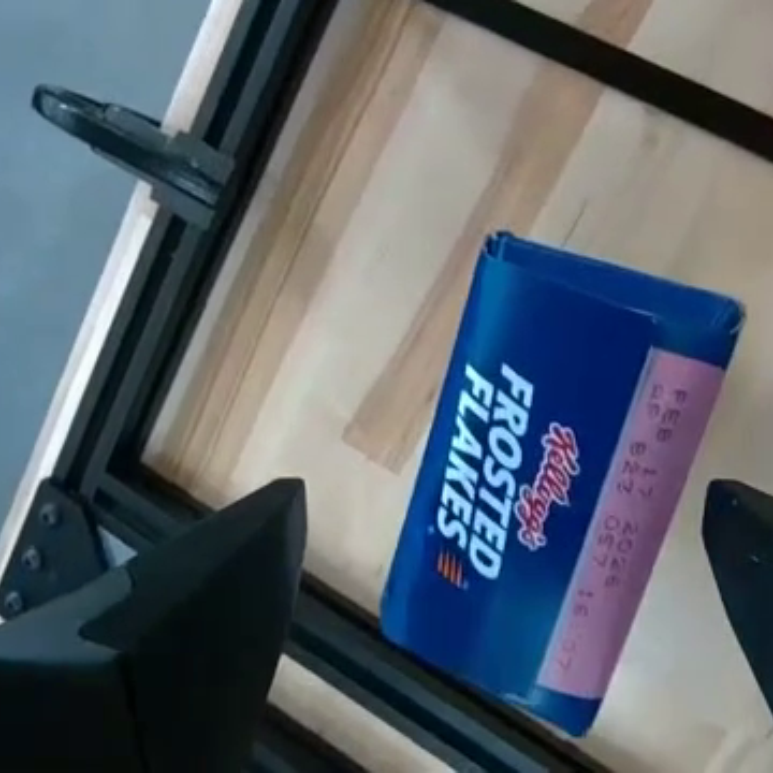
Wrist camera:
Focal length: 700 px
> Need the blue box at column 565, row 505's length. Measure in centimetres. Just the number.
6.7
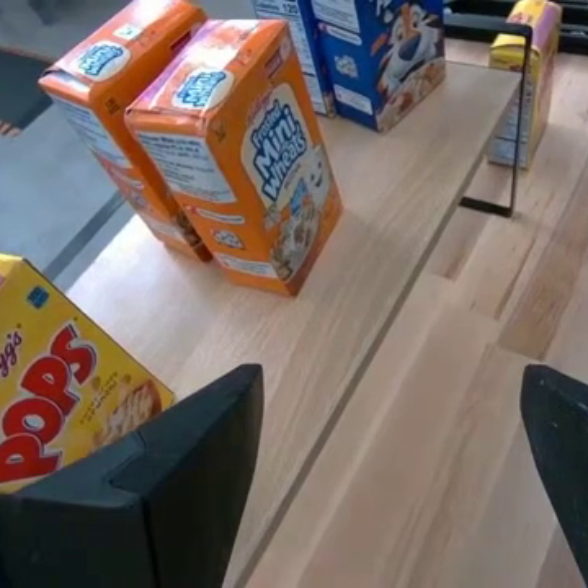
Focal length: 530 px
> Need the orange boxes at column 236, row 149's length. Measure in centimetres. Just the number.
12.5
